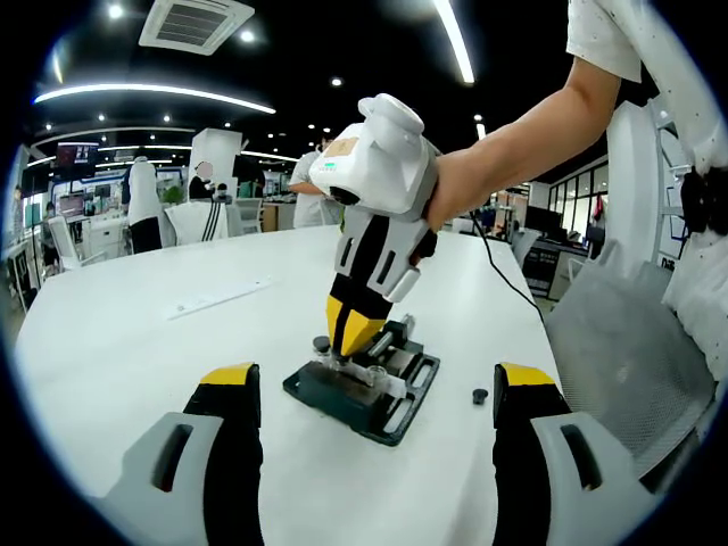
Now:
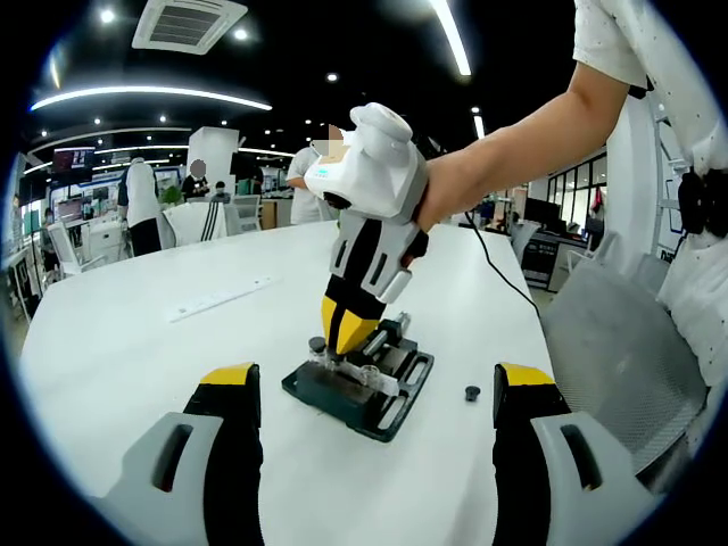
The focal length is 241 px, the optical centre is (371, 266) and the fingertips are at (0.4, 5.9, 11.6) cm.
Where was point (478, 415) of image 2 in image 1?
[483, 417]
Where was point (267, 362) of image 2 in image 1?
[267, 362]
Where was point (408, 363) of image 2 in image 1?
[414, 365]
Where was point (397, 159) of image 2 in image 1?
[409, 152]
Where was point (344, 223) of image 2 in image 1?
[349, 221]
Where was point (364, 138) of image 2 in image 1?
[374, 129]
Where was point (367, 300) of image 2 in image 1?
[374, 300]
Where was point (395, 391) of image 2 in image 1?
[402, 393]
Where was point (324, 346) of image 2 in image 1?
[329, 346]
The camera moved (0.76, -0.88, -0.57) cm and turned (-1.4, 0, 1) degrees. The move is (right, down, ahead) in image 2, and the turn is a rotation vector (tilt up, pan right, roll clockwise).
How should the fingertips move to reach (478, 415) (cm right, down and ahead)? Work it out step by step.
Same point in image 1: (483, 417)
Lens distortion: too large to triangulate
Depth by eye ≈ 21.9 cm
Right of the camera ≈ 12.3 cm
Down from the camera ≈ 17.2 cm
Offset = (right, down, depth) - fingertips = (12.3, 17.2, 21.9) - (0.4, 5.9, 11.6) = (11.9, 11.3, 10.3) cm
Between the fingers? no
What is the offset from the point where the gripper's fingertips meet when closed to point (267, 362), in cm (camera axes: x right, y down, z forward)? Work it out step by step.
Same point in image 1: (267, 362)
Lens distortion: too large to triangulate
Depth by eye ≈ 28.6 cm
Right of the camera ≈ -14.0 cm
Down from the camera ≈ 13.0 cm
Offset = (right, down, depth) - fingertips = (-14.0, 13.0, 28.6) - (0.4, 5.9, 11.6) = (-14.4, 7.1, 17.0) cm
Between the fingers? no
